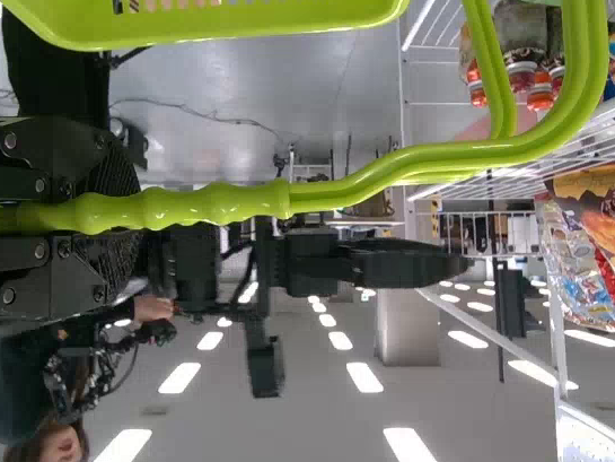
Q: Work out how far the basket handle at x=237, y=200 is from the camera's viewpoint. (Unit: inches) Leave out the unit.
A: 5.9
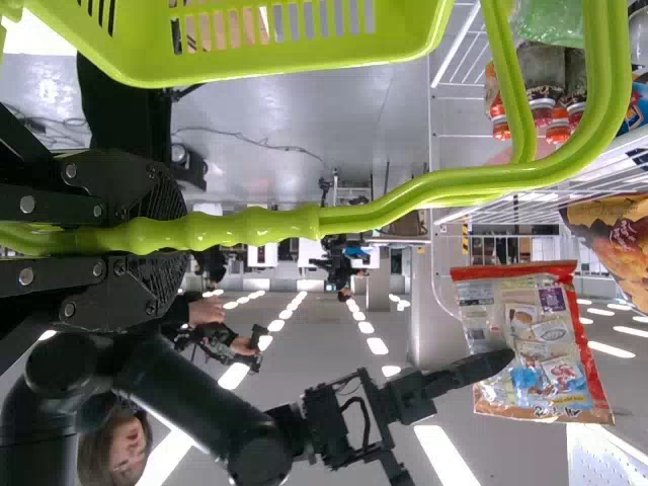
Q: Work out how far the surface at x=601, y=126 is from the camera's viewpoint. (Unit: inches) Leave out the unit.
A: 5.5
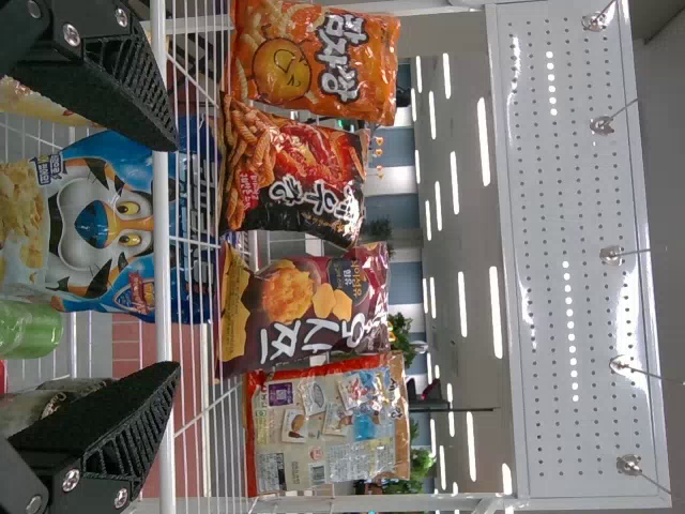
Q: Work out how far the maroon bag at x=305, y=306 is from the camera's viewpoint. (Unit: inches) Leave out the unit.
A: 19.3
